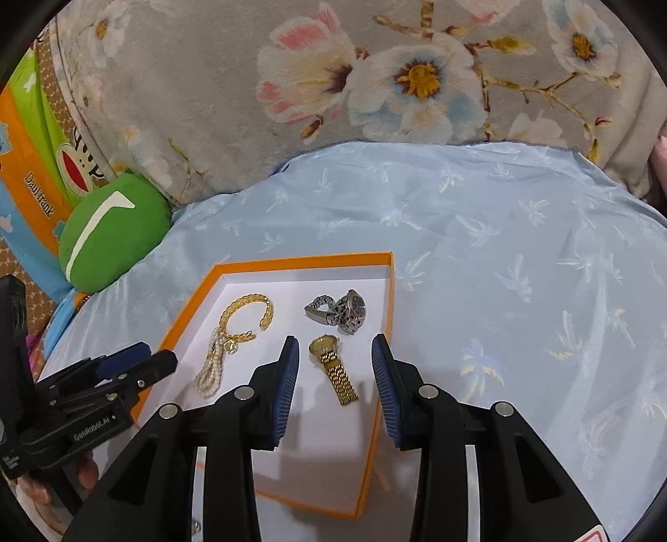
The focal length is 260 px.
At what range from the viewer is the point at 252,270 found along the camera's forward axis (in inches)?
10.93

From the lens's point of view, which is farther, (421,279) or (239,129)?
(239,129)

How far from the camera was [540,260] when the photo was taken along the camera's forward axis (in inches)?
7.74

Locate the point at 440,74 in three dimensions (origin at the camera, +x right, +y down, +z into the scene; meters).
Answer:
(0.151, -0.296, 0.261)

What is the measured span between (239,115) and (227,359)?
1.312ft

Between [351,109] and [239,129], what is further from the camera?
[239,129]

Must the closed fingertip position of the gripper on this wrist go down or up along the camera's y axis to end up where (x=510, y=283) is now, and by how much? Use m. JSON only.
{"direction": "up", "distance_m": 0.034}

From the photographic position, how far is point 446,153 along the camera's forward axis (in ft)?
1.063

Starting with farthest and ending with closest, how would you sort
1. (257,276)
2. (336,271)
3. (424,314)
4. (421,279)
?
1. (257,276)
2. (336,271)
3. (421,279)
4. (424,314)

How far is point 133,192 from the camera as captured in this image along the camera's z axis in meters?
0.467

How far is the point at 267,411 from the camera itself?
7.3cm

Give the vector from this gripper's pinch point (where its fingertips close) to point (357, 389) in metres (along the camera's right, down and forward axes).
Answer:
(0.014, 0.040, 0.042)

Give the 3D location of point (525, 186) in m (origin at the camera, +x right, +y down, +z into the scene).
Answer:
(0.248, -0.123, 0.253)

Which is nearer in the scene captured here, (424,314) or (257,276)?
(424,314)

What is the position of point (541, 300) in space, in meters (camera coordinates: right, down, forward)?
(0.179, 0.017, 0.172)

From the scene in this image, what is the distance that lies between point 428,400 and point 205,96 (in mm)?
515

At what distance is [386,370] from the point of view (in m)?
0.094

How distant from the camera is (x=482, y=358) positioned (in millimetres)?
161

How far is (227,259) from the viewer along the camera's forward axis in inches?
13.47

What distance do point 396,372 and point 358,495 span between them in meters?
0.099

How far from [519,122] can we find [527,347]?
14.56 inches

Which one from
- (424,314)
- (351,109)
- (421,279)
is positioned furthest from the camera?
(351,109)

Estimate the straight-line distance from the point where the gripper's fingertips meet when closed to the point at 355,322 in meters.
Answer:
0.079

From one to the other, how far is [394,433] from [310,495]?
0.339ft

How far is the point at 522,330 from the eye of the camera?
0.163m

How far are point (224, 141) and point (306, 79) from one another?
0.201 meters

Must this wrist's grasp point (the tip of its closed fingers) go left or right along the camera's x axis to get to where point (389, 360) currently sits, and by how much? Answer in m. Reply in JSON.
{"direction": "right", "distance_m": 0.020}
